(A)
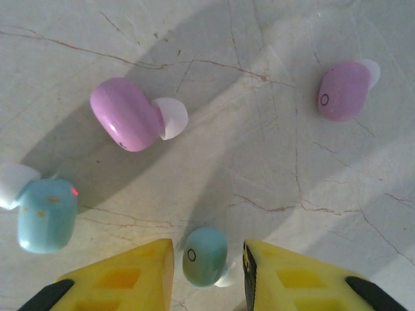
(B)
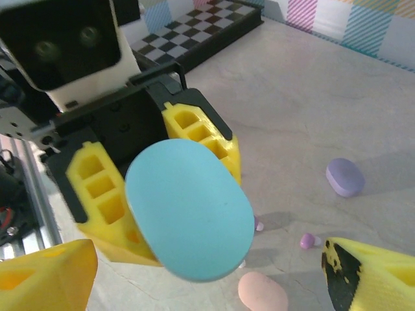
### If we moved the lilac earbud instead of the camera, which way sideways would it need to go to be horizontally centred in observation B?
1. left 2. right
1

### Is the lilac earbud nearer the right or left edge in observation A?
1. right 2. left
2

